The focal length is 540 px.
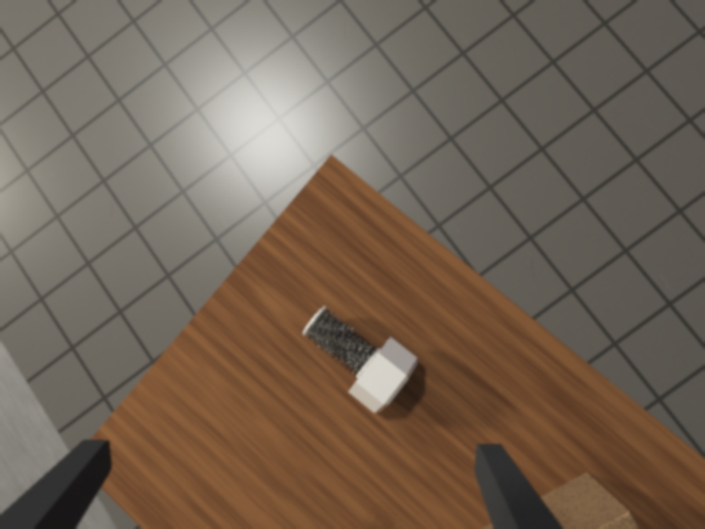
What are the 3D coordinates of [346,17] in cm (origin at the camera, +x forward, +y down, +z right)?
(31.5, -14.5, -0.4)

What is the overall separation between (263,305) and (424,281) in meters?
0.092

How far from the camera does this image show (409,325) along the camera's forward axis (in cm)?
29.6

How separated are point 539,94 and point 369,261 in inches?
5.21

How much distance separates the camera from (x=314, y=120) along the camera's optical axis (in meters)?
0.312

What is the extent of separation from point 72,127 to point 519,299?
0.927 feet

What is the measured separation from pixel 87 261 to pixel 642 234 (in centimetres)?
31.4

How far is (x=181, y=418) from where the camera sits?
11.98 inches

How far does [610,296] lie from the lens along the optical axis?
11.29 inches

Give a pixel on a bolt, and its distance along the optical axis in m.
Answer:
[372, 365], 0.265 m

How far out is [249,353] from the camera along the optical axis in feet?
0.996

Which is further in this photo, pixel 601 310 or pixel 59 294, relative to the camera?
pixel 59 294

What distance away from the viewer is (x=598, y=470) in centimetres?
28.0

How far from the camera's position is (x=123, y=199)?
1.048 feet

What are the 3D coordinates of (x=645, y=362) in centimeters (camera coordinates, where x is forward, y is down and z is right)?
(28.2, 5.2, 15.4)

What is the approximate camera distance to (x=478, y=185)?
29.9 cm

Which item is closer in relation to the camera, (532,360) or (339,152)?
(532,360)
